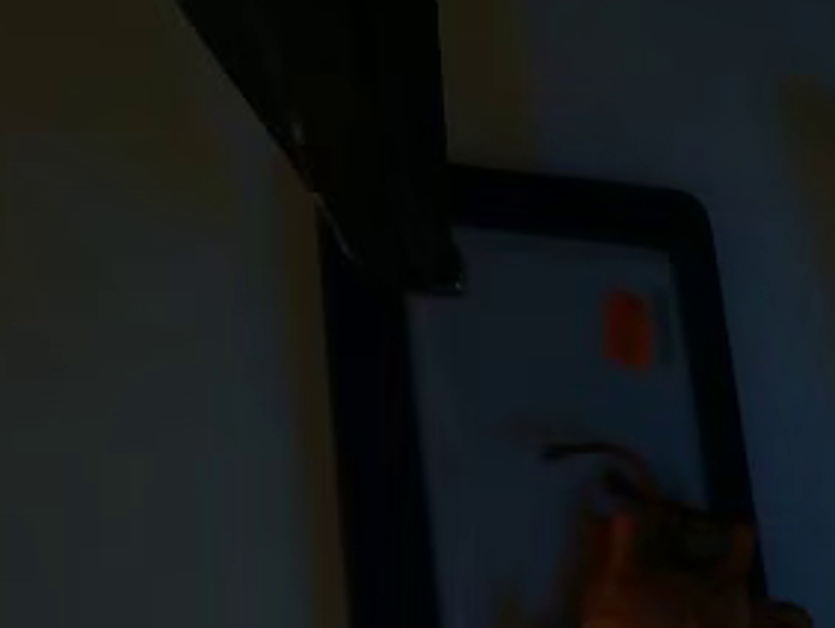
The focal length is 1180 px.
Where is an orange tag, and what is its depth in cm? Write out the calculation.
Position in the image: (629, 315)
Endpoints: (630, 294), (630, 368)
Apparent size = 368 − 294 = 74 px
Physical size ≈ 1.2 cm
Distance from the camera = focal length × physical size ÷ apparent size = 1180 × 1.2 ÷ 74 = 19.1 cm
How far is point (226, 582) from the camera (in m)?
0.143
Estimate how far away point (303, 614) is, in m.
0.146
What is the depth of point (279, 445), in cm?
14.9
